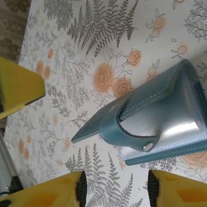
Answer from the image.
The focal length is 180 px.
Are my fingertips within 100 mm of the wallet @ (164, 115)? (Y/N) Y
